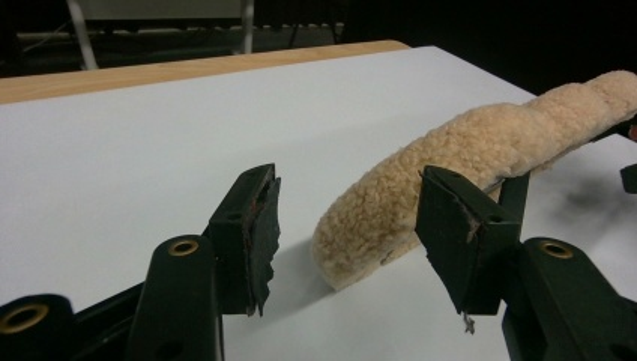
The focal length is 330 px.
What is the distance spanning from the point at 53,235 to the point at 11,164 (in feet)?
0.266

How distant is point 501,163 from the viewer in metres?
0.126

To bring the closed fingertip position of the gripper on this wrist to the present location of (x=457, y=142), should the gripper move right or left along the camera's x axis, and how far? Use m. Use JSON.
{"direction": "right", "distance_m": 0.045}

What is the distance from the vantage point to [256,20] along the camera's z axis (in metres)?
2.099

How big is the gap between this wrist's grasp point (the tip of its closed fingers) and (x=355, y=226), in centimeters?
2.4

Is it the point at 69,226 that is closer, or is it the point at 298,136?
the point at 69,226

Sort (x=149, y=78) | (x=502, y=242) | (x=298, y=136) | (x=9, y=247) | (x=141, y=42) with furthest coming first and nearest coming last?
(x=141, y=42) > (x=149, y=78) > (x=298, y=136) > (x=9, y=247) > (x=502, y=242)

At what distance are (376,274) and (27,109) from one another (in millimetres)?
318

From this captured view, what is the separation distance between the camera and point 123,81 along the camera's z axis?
350 millimetres

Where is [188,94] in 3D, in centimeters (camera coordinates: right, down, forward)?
(-13.7, -9.1, 34.2)

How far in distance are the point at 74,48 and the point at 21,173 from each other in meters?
1.663

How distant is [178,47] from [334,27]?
1.039 m

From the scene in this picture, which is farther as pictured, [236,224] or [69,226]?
[69,226]

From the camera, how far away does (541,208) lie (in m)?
0.303

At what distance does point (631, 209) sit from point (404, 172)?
0.350 meters

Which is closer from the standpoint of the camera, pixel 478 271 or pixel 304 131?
pixel 478 271

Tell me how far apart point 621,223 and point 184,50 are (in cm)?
192.7

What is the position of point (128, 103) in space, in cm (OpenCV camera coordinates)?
(-18.2, -7.4, 31.0)

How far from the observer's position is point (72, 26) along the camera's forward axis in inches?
56.23

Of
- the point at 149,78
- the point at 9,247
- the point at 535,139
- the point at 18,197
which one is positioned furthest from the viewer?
the point at 149,78

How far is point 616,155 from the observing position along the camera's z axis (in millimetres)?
422

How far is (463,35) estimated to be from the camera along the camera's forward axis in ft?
3.599

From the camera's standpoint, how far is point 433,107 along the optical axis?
1.409ft

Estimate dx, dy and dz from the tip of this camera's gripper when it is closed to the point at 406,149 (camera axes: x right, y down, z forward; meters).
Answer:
(0.027, -0.020, 0.022)

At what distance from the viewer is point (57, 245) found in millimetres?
189

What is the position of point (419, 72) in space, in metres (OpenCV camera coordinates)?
(0.162, -0.172, 0.520)

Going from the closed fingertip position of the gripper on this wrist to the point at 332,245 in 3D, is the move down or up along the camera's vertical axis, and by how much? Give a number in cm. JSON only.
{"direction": "down", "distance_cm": 2.1}
